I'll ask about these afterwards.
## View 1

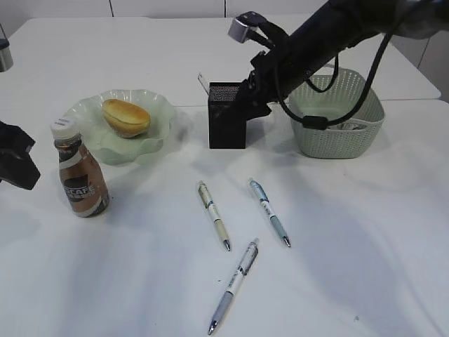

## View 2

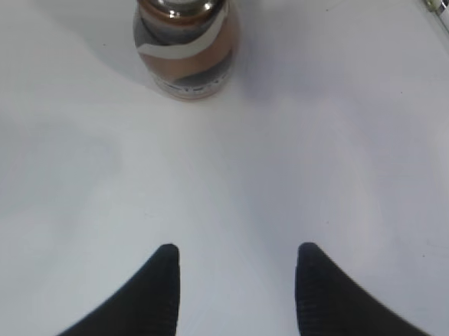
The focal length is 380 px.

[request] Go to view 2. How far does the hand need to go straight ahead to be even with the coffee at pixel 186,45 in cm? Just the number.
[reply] 8.4
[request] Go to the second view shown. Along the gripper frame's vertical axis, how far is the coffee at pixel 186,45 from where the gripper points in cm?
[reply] up 6.4
